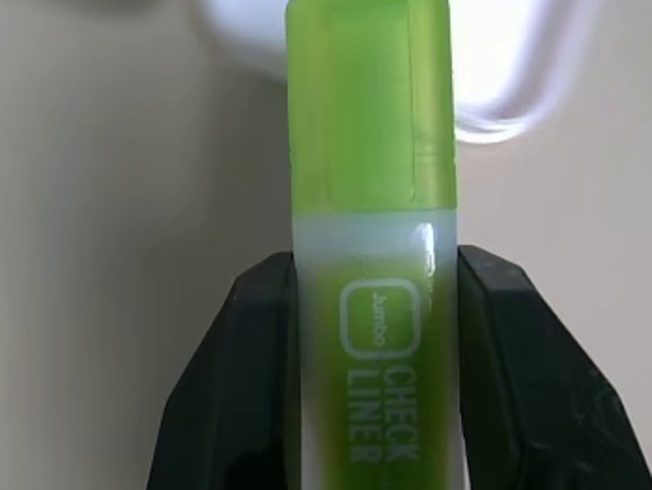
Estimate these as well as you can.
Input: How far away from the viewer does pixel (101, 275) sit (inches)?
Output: Approximately 6.9 inches.
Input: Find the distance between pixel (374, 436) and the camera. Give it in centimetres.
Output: Approximately 10.6 centimetres.
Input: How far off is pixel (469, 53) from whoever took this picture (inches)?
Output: Approximately 7.0 inches.
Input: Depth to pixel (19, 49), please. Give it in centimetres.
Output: Approximately 17.3 centimetres.
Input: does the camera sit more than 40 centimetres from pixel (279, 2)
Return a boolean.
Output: False
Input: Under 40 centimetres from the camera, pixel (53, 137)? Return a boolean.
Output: True
